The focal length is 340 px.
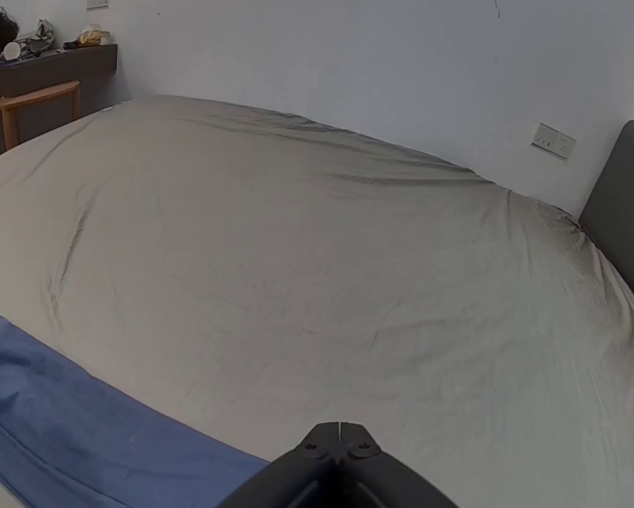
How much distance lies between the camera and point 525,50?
963 millimetres

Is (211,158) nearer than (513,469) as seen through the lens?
No

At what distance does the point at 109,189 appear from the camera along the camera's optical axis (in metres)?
0.658

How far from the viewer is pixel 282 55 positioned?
122.5 centimetres

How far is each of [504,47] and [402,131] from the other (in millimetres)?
524

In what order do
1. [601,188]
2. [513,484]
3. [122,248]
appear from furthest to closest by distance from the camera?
[601,188]
[122,248]
[513,484]

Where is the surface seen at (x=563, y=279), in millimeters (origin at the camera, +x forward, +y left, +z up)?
(713, -619, -54)

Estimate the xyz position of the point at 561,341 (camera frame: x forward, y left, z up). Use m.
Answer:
(0.519, -0.460, -0.157)

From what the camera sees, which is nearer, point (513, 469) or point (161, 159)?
point (513, 469)

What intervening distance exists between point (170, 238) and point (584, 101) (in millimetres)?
1457

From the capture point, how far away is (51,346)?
34.1 centimetres

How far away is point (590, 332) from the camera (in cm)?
55.6

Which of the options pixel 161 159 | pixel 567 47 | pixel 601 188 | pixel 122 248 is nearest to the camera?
pixel 122 248

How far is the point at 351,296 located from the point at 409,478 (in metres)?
0.453

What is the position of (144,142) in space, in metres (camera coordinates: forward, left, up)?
(0.901, 0.508, 0.333)

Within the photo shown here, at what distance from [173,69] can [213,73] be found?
0.221 metres

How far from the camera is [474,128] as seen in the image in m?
1.181

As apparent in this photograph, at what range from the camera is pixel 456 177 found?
3.732ft

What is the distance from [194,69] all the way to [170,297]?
1.295m

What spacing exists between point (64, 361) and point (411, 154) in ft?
4.049

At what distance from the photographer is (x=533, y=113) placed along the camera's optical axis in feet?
3.524

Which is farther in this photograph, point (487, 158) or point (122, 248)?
point (487, 158)

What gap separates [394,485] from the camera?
0.215 ft
